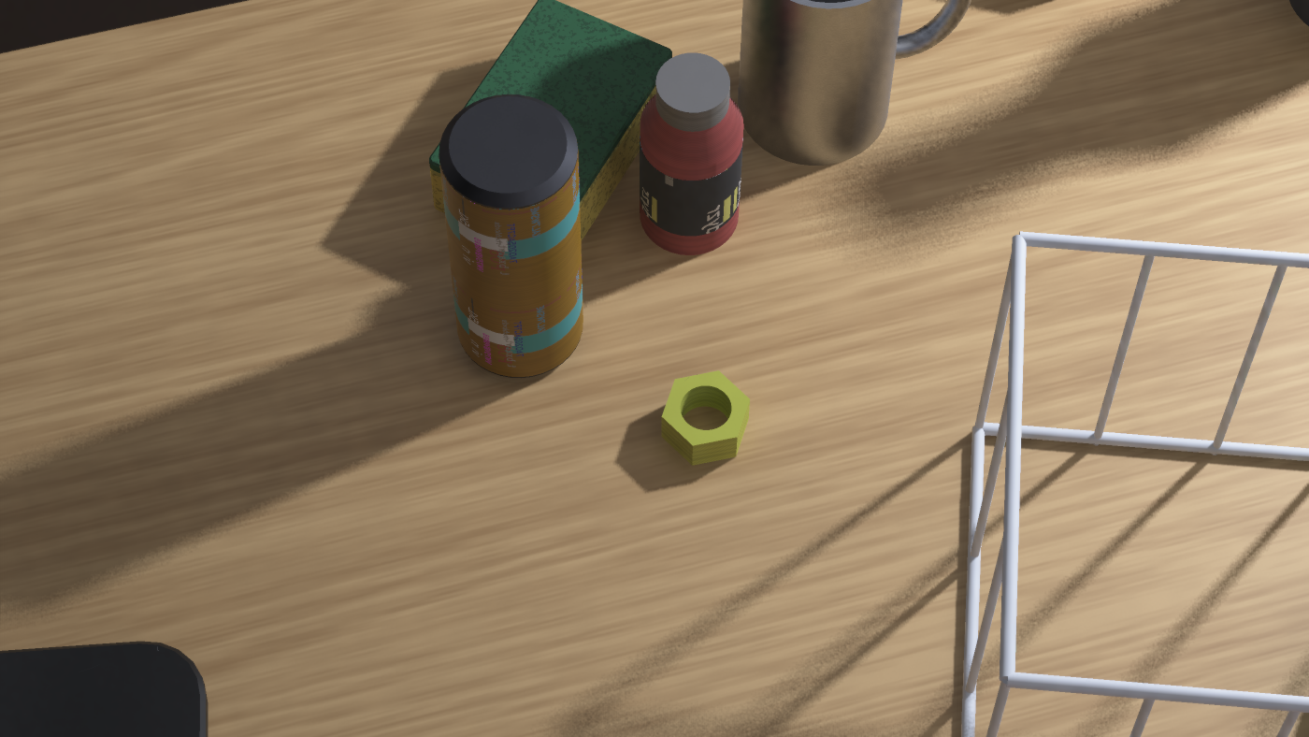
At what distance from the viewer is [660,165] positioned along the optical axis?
1.15 metres

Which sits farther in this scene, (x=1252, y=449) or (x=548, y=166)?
(x=1252, y=449)

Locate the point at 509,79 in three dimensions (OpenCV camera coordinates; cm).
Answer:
(-6.2, -12.4, 119.9)

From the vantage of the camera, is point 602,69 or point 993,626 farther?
point 602,69

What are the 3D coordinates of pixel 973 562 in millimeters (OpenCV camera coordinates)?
(127, 77, 1116)

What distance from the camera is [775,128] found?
47.52 inches

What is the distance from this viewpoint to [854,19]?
1.14m

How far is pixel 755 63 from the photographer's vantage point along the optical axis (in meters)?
1.18

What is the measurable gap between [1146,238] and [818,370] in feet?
0.52

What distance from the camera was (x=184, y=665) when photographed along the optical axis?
3.567ft

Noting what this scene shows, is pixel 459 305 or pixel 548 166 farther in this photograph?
pixel 459 305

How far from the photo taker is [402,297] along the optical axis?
1.19 metres

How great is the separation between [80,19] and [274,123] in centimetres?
58.2

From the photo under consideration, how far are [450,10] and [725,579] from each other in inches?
12.21

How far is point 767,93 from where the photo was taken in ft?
3.91

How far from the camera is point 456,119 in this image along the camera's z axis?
1070mm

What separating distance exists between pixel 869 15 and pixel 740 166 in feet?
0.27
